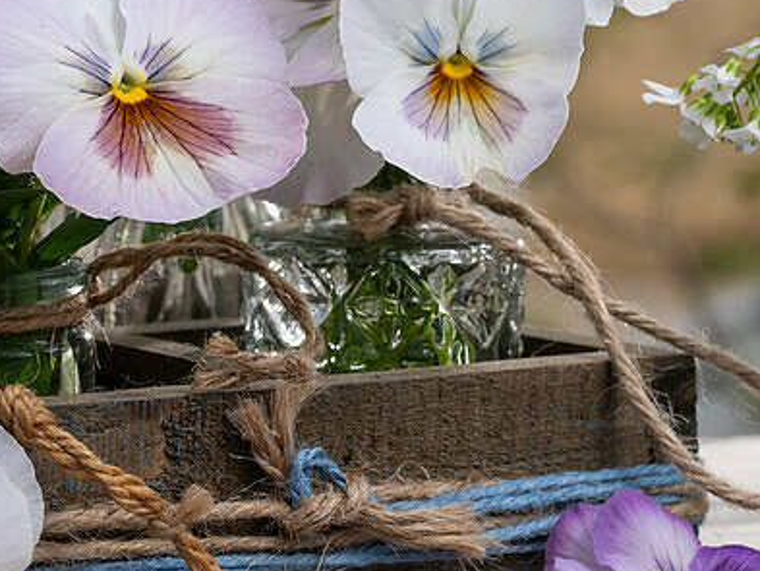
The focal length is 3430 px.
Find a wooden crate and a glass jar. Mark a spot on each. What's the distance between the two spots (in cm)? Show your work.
Wooden crate: at (147, 440), depth ≈ 63.3 cm
Glass jar: at (389, 295), depth ≈ 68.3 cm
Offset in the image plane ≈ 5.3 cm
Depth offset = 68.3 − 63.3 = 5.0 cm
Straight-line distance = √(offset in the image plane² + depth offset²) = √(5.3² + 5.0²) = 7.3 cm
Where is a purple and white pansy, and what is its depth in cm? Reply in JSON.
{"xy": [124, 72], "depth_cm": 60.3}
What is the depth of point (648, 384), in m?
0.686
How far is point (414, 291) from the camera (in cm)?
68.3
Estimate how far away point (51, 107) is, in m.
0.601
